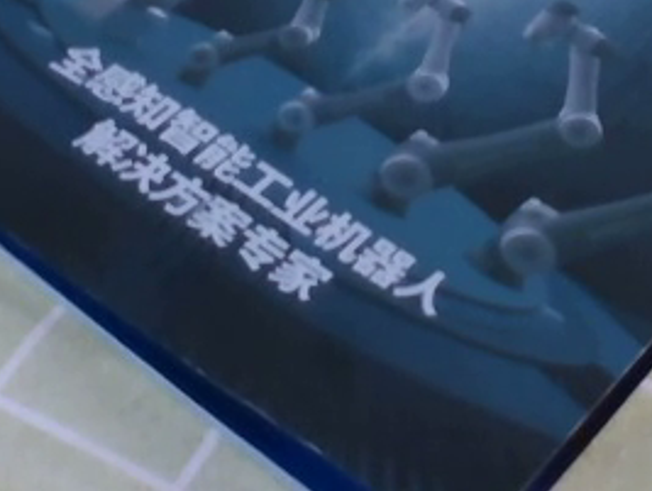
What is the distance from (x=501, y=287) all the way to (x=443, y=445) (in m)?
0.043

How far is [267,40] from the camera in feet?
1.232

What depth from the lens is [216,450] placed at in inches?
12.94

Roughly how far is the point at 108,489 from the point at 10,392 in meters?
0.032

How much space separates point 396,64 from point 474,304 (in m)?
0.074

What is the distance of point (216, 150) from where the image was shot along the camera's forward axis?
35.4 cm

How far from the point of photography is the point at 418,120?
0.359m

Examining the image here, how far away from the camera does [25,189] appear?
349 mm

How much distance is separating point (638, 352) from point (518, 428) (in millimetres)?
33

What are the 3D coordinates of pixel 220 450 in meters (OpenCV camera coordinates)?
(-0.023, 0.045, 0.329)

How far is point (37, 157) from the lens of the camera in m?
0.354

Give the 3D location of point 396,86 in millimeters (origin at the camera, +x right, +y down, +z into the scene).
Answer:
(17, -39, 365)

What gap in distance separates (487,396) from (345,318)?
3.6 cm

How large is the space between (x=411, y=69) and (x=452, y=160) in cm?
3.1

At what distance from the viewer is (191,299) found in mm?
329

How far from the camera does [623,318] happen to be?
32.3 cm

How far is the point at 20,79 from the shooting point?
0.369 metres

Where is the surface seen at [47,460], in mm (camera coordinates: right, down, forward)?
(-59, 46, 326)
